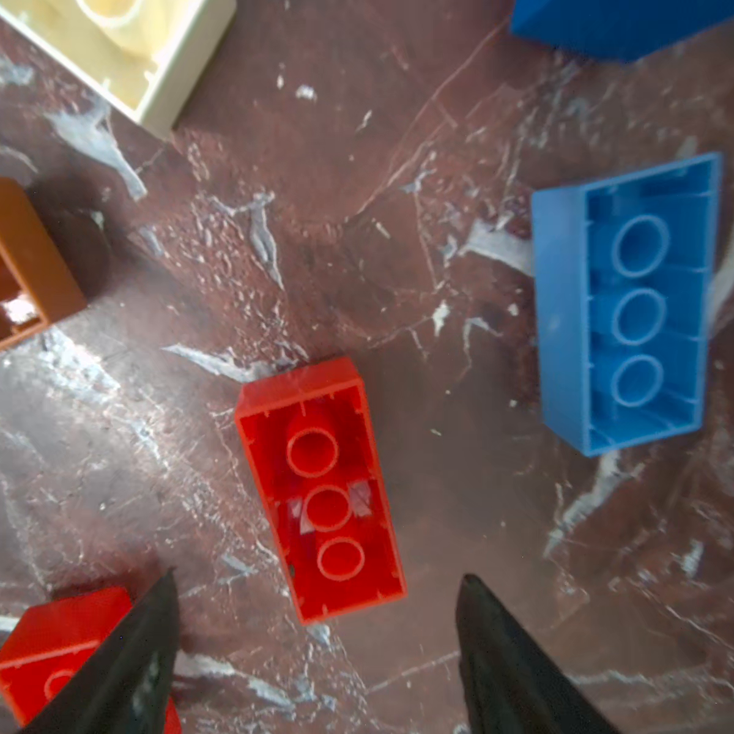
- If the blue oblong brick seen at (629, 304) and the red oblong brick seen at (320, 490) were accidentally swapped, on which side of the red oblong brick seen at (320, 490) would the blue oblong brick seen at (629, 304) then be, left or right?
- left
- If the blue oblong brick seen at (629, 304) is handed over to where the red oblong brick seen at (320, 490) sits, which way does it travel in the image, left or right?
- left
